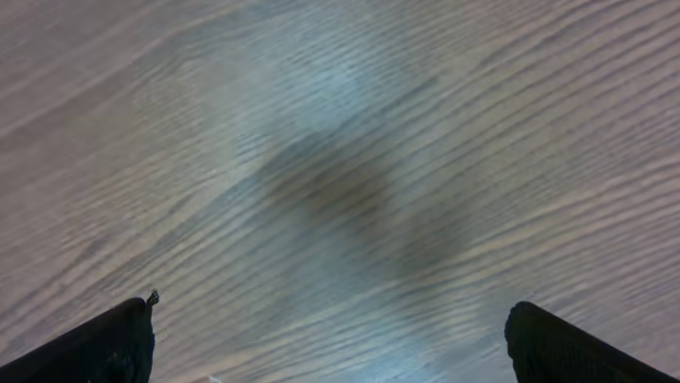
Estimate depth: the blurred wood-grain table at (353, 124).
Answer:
approximately 0.245 m
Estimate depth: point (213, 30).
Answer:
approximately 0.235 m
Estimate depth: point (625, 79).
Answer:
approximately 0.243 m
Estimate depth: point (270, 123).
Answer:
approximately 0.244 m
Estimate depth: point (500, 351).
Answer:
approximately 0.270 m
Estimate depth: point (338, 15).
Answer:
approximately 0.235 m
